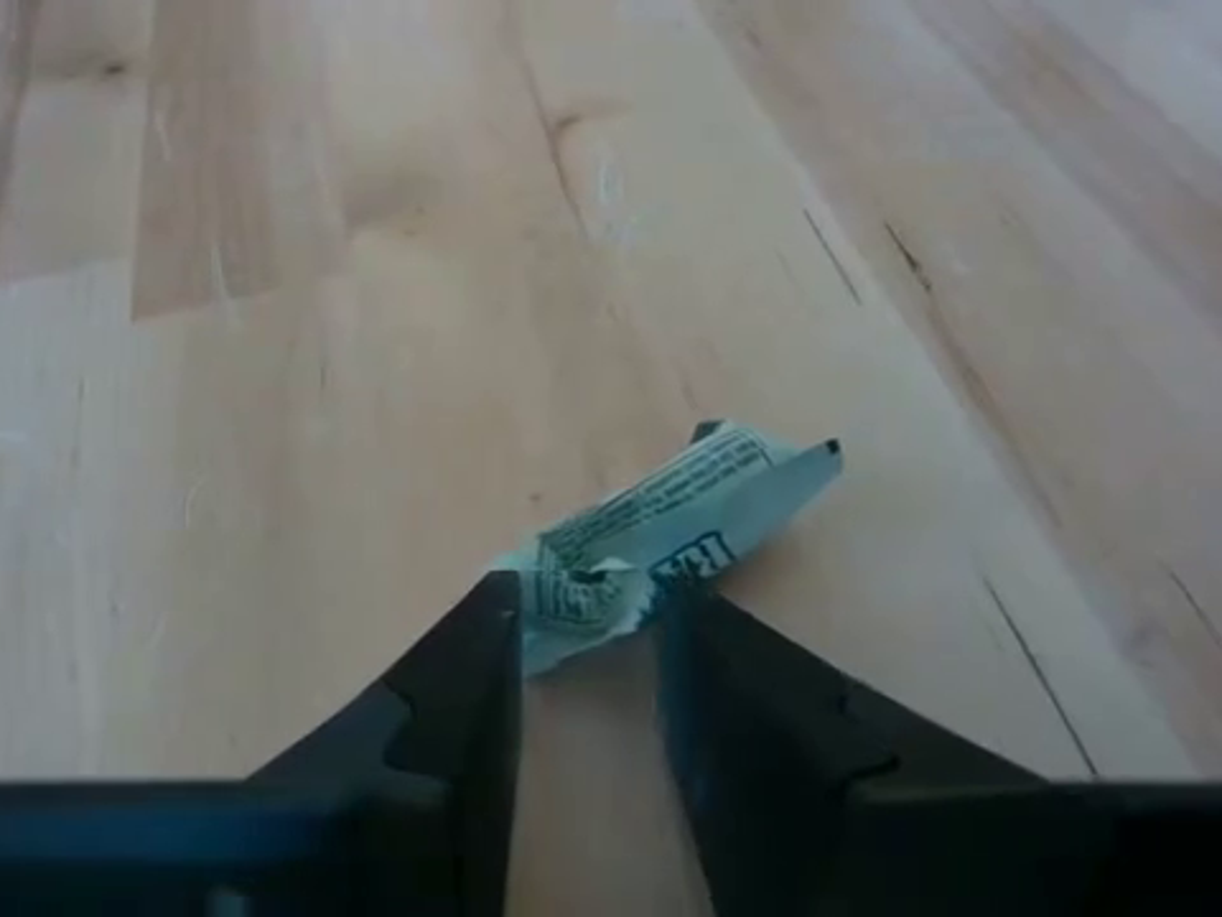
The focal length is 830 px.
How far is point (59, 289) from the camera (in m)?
0.16
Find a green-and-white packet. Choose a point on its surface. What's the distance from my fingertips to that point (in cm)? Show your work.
Where the fingertips would meet: pixel (592, 610), depth ≈ 11.0 cm
Green-and-white packet: pixel (721, 497), depth ≈ 10.3 cm
Ahead = object depth - fingertip depth = 10.3 - 11.0 = -0.7 cm
Right of the fingertips ≈ 1.6 cm
Down from the fingertips ≈ -1.5 cm
Straight-line distance = sqrt(ahead^2 + right^2 + down^2) = sqrt((-0.7)^2 + 1.6^2 + (-1.5)^2) = 2.3 cm
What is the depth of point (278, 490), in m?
0.13
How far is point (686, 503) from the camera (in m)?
0.10
